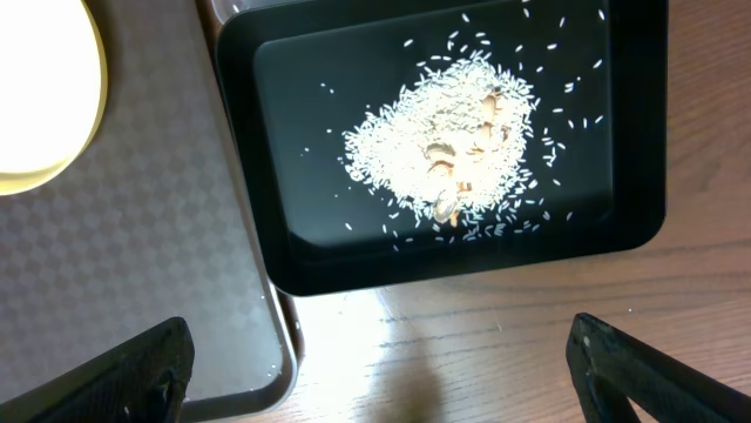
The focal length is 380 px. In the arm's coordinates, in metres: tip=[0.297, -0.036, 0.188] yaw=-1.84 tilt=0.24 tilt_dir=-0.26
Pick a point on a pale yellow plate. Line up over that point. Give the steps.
Pale yellow plate: pixel (53, 66)
Spot straight below the gripper: (374, 207)
Offset right in the picture ~ -0.231 m
Offset up in the picture ~ 0.101 m
Picture right, in the arm's axes = (cos(yaw), sin(yaw)) = (cos(-1.84), sin(-1.84)) = (-0.266, -0.964)
Picture up, in the arm's axes = (-sin(yaw), cos(yaw)) = (0.964, -0.266)
Move = offset right * picture right + offset up * picture up = -0.231 * (-0.266, -0.964) + 0.101 * (0.964, -0.266) = (0.159, 0.196) m
New position = tip + move = (0.297, -0.036) + (0.159, 0.196) = (0.456, 0.160) m
Length of the move = sqrt(0.159**2 + 0.196**2) = 0.252 m
Lined up to begin with (within 0.02 m)? 0.252 >= 0.02, so no
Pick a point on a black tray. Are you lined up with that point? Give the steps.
Black tray: pixel (298, 46)
Spot straight below the gripper: (374, 207)
Offset right in the picture ~ -0.055 m
Offset up in the picture ~ 0.116 m
Picture right, in the arm's axes = (cos(yaw), sin(yaw)) = (cos(-1.84), sin(-1.84)) = (-0.266, -0.964)
Picture up, in the arm's axes = (-sin(yaw), cos(yaw)) = (0.964, -0.266)
Move = offset right * picture right + offset up * picture up = -0.055 * (-0.266, -0.964) + 0.116 * (0.964, -0.266) = (0.126, 0.022) m
New position = tip + move = (0.297, -0.036) + (0.126, 0.022) = (0.423, -0.014) m
Length of the move = sqrt(0.126**2 + 0.022**2) = 0.128 m
Lined up (within 0.02 m)? 0.128 >= 0.02, so no
